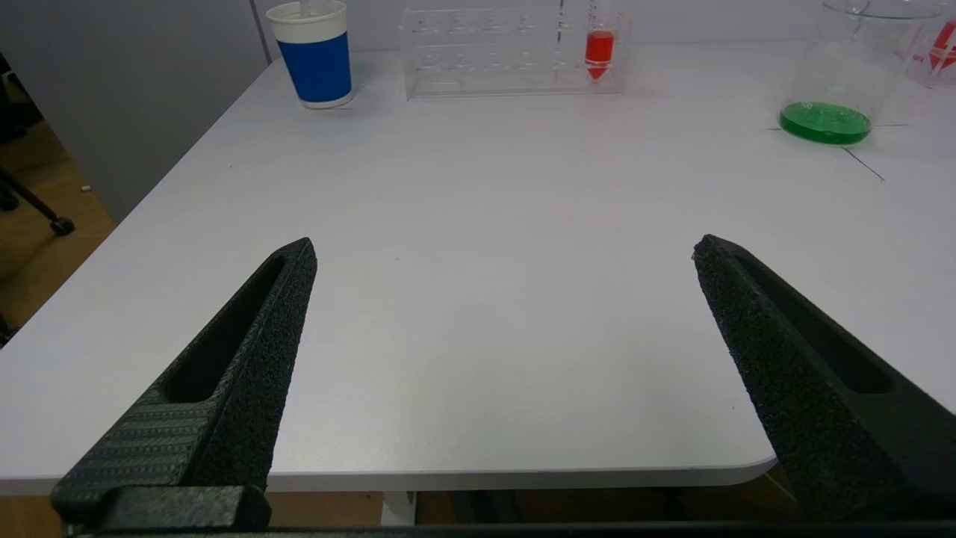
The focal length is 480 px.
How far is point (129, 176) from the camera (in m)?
0.942
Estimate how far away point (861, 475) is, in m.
0.068
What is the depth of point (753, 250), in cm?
32.5
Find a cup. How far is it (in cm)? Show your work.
Location: (310, 36)
Edges: (284, 57), (348, 52)
Apparent size = √((348 − 284)² + (57 − 52)²) = 64 px
Real size ≈ 6.5 cm
Depth = focal length × real size ÷ apparent size = 480 × 6.5 ÷ 64 = 48.8 cm
